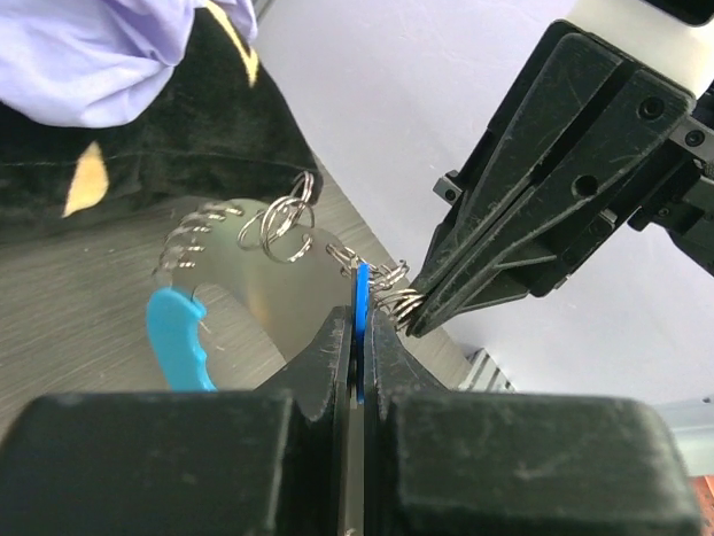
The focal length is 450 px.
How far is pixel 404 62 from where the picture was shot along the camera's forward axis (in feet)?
2.315

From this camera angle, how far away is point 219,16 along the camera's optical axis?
0.367m

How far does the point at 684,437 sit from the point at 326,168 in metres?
0.646

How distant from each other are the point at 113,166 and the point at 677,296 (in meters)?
0.712

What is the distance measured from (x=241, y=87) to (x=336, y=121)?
432 mm

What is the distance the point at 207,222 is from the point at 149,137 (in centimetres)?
21.6

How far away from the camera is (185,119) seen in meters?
0.354

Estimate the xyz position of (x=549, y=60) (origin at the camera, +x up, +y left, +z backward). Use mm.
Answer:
(76, -71, -163)

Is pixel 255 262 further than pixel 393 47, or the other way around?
pixel 393 47

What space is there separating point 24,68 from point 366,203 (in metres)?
0.616

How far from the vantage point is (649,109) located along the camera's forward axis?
15.4 cm

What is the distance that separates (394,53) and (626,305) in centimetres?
52.8

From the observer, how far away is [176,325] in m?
0.198

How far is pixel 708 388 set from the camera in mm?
641

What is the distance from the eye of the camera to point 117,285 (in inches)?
16.11

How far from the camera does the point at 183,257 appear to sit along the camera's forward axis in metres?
0.182

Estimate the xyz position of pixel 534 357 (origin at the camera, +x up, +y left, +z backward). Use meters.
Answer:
(-0.153, -0.302, -0.761)

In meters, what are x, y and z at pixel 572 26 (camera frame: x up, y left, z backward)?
(0.089, -0.080, -0.164)

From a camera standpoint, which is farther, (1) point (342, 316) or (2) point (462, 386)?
(2) point (462, 386)

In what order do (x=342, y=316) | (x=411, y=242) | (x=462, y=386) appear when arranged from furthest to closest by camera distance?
1. (x=411, y=242)
2. (x=462, y=386)
3. (x=342, y=316)

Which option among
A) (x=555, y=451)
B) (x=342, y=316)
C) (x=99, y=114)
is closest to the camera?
(x=555, y=451)

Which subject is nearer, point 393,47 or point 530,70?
point 530,70

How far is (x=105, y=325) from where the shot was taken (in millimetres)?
383
